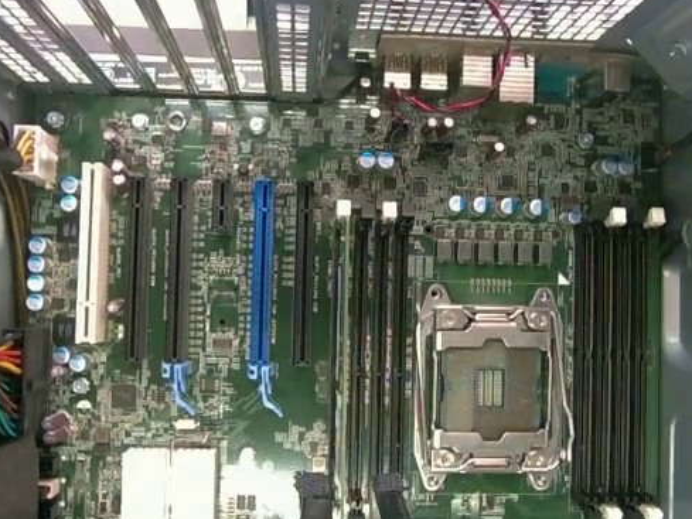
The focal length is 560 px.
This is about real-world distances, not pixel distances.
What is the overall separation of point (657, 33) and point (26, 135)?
0.911ft

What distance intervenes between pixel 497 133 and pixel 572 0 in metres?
0.078

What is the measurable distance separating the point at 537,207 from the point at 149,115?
202mm

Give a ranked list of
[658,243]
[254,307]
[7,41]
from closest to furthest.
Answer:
[7,41] < [254,307] < [658,243]

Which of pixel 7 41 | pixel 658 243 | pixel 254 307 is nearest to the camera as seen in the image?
pixel 7 41

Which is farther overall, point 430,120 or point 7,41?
point 430,120

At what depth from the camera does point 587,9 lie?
0.236 meters

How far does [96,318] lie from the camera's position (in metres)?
0.259

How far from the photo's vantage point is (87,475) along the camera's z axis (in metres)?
0.265

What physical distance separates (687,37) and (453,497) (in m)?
0.230

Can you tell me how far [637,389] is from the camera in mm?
289

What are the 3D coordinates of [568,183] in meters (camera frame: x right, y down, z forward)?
(0.116, -0.040, 0.297)

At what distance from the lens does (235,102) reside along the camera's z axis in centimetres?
28.6

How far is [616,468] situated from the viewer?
11.22 inches

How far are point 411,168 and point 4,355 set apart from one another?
0.688 feet

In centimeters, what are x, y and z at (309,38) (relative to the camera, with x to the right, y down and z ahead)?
(-1.4, -8.5, 21.9)

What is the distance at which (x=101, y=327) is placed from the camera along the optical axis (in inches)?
10.40

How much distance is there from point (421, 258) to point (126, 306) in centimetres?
14.9

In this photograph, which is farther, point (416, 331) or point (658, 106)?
point (658, 106)

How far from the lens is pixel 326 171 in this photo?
28.7 centimetres

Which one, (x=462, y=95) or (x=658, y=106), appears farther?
(x=658, y=106)

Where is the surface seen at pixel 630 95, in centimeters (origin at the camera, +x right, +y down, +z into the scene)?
(15.1, -8.7, 30.4)

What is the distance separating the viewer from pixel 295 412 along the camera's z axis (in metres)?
0.276
